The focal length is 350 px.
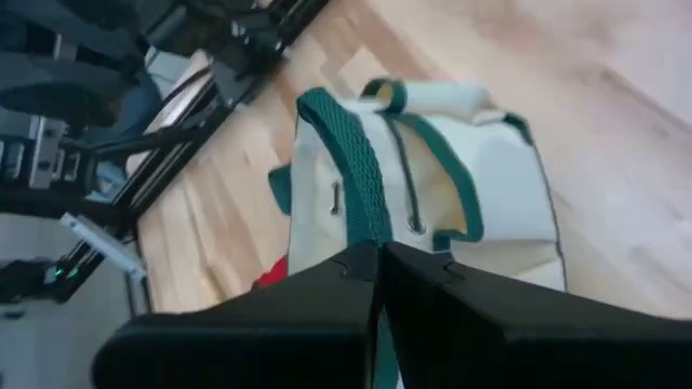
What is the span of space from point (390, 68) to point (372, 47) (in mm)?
44

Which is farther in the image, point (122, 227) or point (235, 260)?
point (122, 227)

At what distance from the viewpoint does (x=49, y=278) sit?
0.677 m

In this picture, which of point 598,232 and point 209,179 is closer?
point 598,232

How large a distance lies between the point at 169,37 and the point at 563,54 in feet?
1.388

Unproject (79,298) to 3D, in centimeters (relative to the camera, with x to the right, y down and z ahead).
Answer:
(-190.6, 72.8, 248.5)

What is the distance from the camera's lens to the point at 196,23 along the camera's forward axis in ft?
1.393

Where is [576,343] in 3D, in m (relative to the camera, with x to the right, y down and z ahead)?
(0.024, 0.015, 0.037)

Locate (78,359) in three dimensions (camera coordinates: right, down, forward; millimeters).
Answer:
(-1787, 1083, 2321)

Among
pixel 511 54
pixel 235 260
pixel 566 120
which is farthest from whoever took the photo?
pixel 235 260

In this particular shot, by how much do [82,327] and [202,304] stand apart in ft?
8.476

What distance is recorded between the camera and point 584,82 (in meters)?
0.283

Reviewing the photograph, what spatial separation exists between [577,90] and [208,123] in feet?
1.560

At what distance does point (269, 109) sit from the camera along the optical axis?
0.491m

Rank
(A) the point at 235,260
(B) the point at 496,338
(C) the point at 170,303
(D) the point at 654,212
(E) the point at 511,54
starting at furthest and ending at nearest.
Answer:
(C) the point at 170,303 > (A) the point at 235,260 > (E) the point at 511,54 > (D) the point at 654,212 > (B) the point at 496,338

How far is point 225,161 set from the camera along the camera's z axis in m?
0.524

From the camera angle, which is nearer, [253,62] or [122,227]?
[253,62]

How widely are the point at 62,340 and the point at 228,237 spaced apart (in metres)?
2.919

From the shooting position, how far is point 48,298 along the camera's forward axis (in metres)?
0.683

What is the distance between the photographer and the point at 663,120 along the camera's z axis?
9.86 inches

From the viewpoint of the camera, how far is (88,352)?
7.454 feet

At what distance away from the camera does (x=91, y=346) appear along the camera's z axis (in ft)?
7.424

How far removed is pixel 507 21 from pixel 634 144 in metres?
0.157
